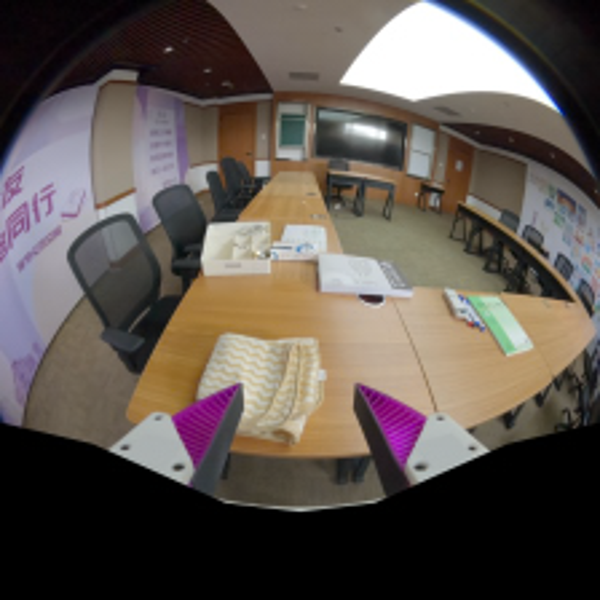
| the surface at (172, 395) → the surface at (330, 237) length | 86.1 cm. |
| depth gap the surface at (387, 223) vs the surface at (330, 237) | 293.8 cm. |
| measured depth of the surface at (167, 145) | 292.0 cm. |
